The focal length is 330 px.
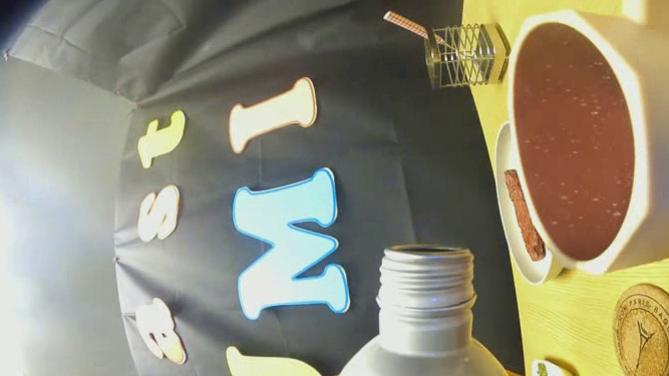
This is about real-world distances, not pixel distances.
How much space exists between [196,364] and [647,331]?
102.7 cm

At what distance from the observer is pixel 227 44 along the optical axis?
3.042 feet

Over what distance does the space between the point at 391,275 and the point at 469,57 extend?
38.7 centimetres

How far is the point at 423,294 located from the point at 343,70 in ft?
2.693

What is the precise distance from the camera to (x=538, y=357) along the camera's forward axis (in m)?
0.323

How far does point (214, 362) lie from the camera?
0.750 meters

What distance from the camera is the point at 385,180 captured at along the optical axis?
0.678 meters

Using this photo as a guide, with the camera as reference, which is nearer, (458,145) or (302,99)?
(458,145)

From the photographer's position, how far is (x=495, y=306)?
20.85 inches

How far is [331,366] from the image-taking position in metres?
0.620

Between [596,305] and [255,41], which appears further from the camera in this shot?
[255,41]

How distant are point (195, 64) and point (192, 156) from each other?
1.289 ft

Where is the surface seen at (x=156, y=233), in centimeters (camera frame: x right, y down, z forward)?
(-58.1, 12.9, 93.9)

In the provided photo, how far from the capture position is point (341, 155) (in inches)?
28.93

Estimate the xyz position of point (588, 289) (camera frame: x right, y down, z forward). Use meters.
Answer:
(0.209, 0.092, 0.201)

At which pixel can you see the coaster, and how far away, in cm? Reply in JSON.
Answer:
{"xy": [653, 340], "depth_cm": 10.3}

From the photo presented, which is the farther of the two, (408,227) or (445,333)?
(408,227)

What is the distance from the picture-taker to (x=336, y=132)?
2.485 feet
